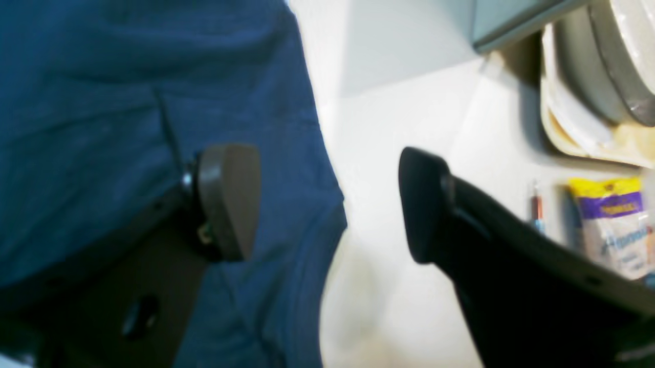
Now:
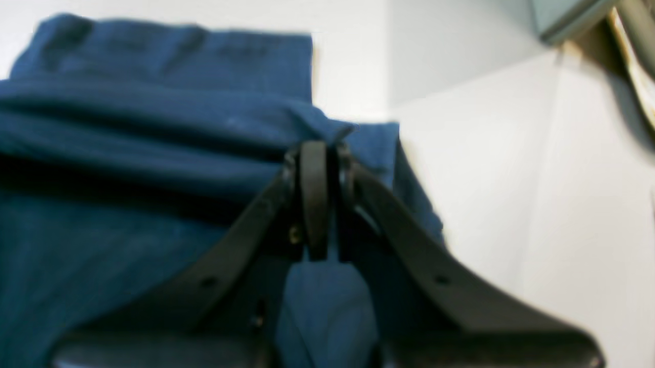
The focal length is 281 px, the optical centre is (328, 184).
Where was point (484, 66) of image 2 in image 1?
[421, 68]
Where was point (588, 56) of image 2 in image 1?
[508, 67]
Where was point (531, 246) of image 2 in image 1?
hidden
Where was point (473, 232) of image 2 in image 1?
[386, 209]
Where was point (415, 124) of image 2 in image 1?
[354, 118]
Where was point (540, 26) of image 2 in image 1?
[475, 36]
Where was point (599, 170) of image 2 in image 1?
[491, 165]
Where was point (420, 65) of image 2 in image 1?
[366, 62]
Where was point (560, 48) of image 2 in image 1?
[486, 57]
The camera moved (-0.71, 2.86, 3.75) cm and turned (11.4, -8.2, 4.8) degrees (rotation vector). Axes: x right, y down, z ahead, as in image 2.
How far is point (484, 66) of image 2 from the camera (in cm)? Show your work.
Match in image 1: (421, 68)
Lens distortion: small
Corrected for the turn = (421, 68) rotated by (-11.4, 8.2, -4.8) degrees = (453, 116)
Shift in y = 116 - 66 = 50 px
Pixels from centre = 116 - 184 = -68 px
Depth = (focal length * move down - pixels from centre * move ahead) / shift = (281 * 2.86 - (-68) * 3.75) / 50 = (803.66 - (-255)) / 50 = 1058.66 / 50 = 21.2 cm
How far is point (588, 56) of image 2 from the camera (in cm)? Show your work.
Match in image 1: (508, 67)
Lens distortion: small
Corrected for the turn = (508, 67) rotated by (-11.4, 8.2, -4.8) degrees = (546, 103)
Shift in y = 103 - 56 = 47 px
Pixels from centre = 103 - 184 = -81 px
Depth = (focal length * move down - pixels from centre * move ahead) / shift = (281 * 2.86 - (-81) * 3.75) / 47 = (803.66 - (-303.75)) / 47 = 1107.41 / 47 = 23.6 cm
